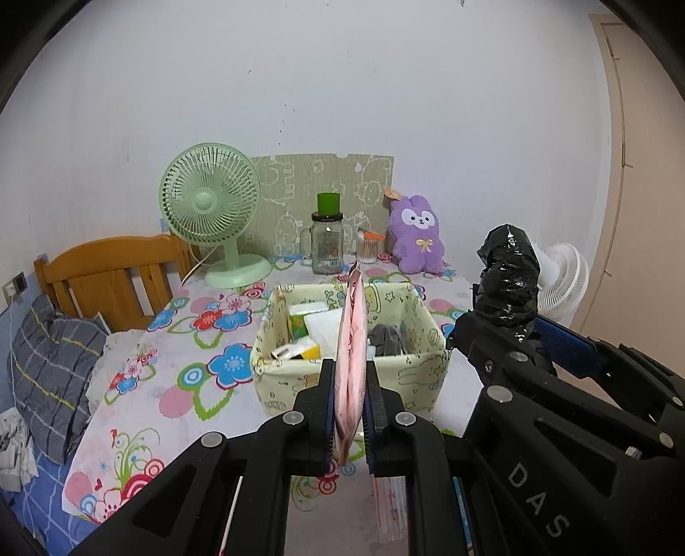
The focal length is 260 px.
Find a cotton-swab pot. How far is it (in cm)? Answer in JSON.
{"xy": [368, 250], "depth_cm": 67.0}
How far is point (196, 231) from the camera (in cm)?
45.4
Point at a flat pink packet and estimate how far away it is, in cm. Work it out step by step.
Pixel: (353, 342)
Endpoints: (335, 363), (365, 365)
Span in pixels = √((365 − 335)² + (365 − 363)²) = 30 px
True span ≈ 1.1 cm
Depth = focal length × true span / span in pixels = 260 × 1.1 / 30 = 9.5 cm
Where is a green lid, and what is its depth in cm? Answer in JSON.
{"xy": [328, 204], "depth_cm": 55.3}
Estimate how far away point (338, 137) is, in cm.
59.1
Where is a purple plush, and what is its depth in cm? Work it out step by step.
Pixel: (418, 235)
Endpoints: (388, 235), (439, 235)
Span in pixels = 439 − 388 = 51 px
True span ≈ 13.1 cm
Depth = focal length × true span / span in pixels = 260 × 13.1 / 51 = 66.8 cm
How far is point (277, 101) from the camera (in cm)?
51.8
